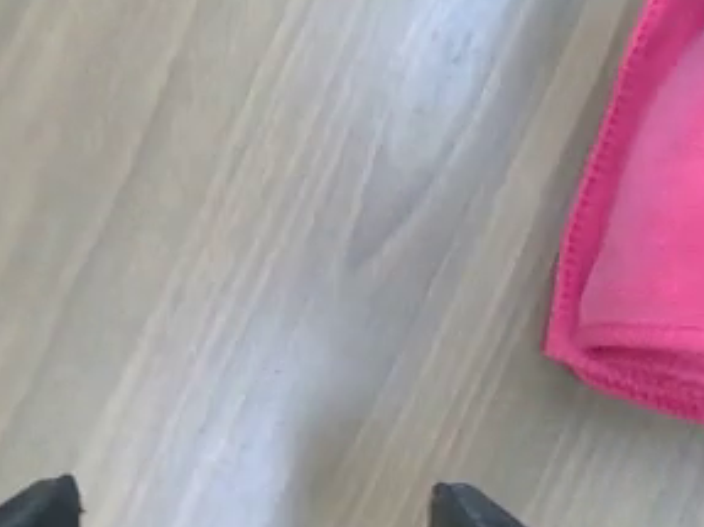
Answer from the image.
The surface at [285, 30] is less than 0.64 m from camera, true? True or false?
True
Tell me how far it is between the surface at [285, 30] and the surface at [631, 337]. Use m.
0.150 m
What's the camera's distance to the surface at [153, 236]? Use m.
0.312 m
